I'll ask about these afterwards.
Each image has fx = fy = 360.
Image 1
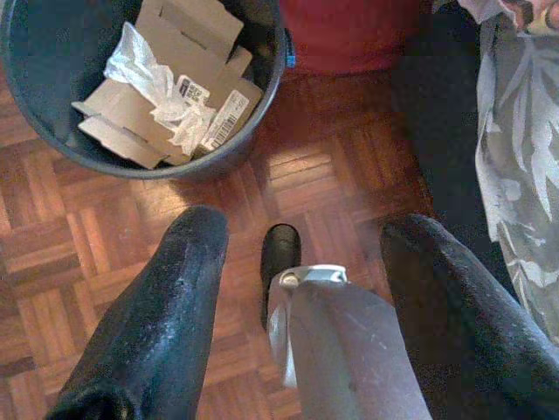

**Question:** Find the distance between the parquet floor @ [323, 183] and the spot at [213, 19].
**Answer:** It comes to 32.8 cm.

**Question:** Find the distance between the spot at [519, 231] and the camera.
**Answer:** It's 43.6 cm away.

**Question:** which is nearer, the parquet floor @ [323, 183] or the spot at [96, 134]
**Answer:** That would be the spot at [96, 134].

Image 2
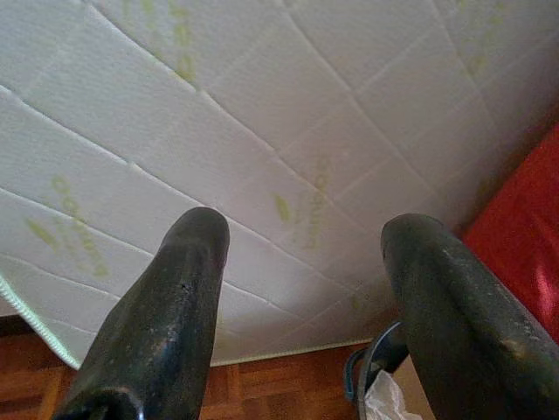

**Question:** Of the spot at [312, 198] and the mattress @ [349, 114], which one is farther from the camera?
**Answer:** It's the spot at [312, 198].

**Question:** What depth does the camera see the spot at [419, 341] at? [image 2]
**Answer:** Estimated at 8.1 cm.

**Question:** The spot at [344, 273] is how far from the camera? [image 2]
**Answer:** Estimated at 58.5 cm.

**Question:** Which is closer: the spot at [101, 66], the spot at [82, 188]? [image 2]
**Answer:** The spot at [101, 66] is in front.

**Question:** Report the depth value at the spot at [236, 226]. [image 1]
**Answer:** Approximately 64.0 cm.

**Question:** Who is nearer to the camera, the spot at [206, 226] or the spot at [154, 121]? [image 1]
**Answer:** The spot at [206, 226].

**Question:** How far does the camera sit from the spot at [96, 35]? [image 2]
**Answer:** Maybe 26.2 cm.

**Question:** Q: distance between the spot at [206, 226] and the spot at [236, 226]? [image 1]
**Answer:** About 55.9 cm.

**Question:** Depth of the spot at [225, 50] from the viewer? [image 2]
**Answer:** Its depth is about 28.9 cm.

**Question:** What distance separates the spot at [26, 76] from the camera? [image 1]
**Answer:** I'd say 36.9 cm.

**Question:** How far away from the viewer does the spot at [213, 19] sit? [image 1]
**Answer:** Maybe 45.8 cm.

